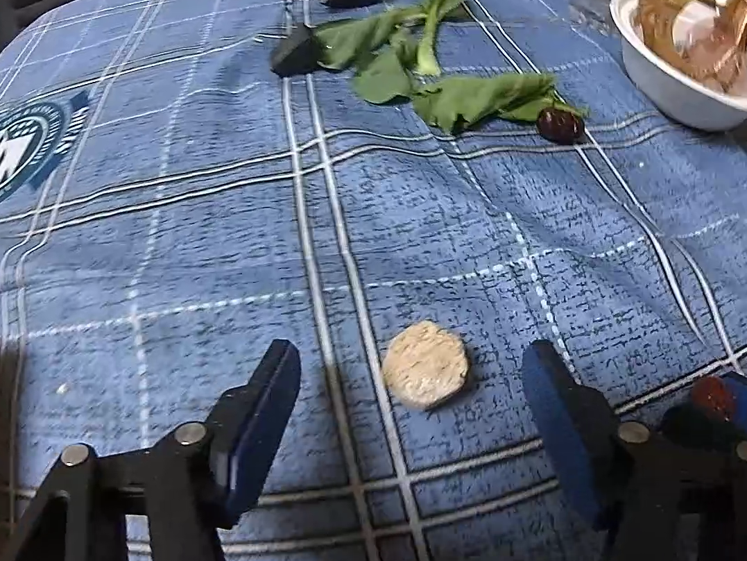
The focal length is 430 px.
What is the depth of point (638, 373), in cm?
14.2
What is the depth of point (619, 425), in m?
0.077
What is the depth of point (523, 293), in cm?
16.2
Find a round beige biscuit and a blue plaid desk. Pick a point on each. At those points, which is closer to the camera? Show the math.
Round beige biscuit: pixel (426, 373), depth ≈ 12.5 cm
Blue plaid desk: pixel (171, 212), depth ≈ 17.6 cm
Comparison: 12.5 < 17.6
Answer: round beige biscuit
